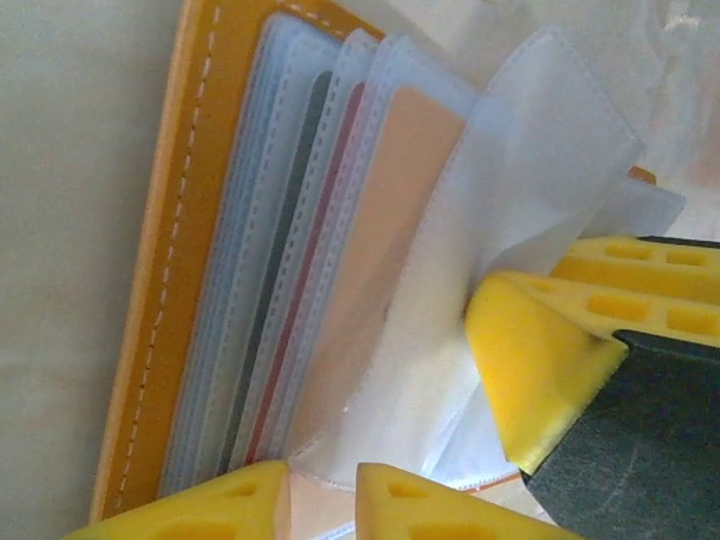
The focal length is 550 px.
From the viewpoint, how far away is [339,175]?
0.289ft

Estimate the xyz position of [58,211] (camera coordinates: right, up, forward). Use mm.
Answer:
(-39, 8, 67)

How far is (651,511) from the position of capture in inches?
3.73

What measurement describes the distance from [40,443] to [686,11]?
0.204 m

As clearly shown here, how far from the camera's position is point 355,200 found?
92mm

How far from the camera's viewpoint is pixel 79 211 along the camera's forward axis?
0.069 meters

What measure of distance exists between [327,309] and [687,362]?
0.186 feet

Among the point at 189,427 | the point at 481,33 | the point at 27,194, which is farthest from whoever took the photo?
the point at 481,33

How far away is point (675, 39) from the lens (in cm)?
17.5

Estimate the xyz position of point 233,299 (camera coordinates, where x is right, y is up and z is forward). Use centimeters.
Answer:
(-1.9, -0.5, 8.2)

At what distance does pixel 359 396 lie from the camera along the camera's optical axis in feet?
0.367

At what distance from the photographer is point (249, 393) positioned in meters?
0.091

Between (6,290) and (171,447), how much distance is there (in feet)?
0.115

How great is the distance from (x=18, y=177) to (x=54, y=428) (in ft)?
0.119

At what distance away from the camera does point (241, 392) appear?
0.089 metres

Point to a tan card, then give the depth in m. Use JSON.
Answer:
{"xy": [377, 244], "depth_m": 0.100}

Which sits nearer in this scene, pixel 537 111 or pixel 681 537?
pixel 681 537

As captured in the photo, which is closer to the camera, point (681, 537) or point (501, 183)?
point (681, 537)
